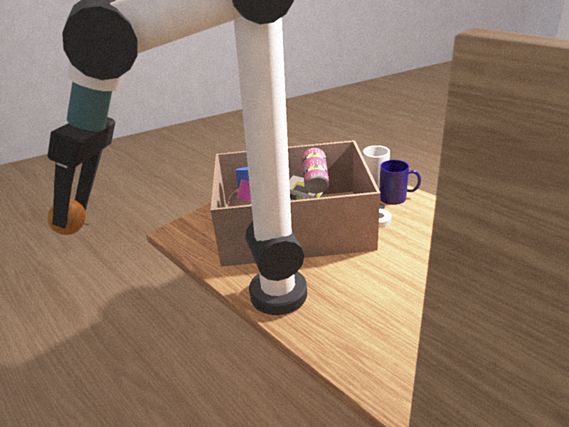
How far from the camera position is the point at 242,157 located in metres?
1.381

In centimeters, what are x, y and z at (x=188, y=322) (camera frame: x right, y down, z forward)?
(-41.6, 47.5, 209.7)

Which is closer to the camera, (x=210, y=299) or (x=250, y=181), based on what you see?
(x=250, y=181)

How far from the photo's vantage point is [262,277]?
3.451ft

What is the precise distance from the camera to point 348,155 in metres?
1.404

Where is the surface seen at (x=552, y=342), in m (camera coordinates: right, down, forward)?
(0.124, 0.060, 0.222)

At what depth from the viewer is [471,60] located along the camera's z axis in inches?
7.67

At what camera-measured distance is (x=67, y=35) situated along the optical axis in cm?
66.0

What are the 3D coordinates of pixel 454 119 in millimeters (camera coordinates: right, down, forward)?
(75, -41, 211)

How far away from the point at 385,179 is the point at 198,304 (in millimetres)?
1181

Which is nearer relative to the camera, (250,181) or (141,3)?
(141,3)

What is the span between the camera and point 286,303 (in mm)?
1042

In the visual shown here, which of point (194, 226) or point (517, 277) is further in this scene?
point (194, 226)

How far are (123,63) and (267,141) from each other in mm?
275

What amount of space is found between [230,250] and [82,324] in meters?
1.273

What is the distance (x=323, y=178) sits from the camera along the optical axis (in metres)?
1.262

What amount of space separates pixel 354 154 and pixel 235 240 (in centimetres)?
44.6

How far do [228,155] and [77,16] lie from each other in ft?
2.424

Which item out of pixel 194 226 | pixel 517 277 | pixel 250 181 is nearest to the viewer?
pixel 517 277

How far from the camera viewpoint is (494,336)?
9.71 inches

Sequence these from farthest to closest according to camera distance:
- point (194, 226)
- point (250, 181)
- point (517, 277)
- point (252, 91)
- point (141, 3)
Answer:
point (194, 226) → point (250, 181) → point (252, 91) → point (141, 3) → point (517, 277)

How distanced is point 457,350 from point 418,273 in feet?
2.957

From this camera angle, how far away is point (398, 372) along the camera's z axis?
912mm
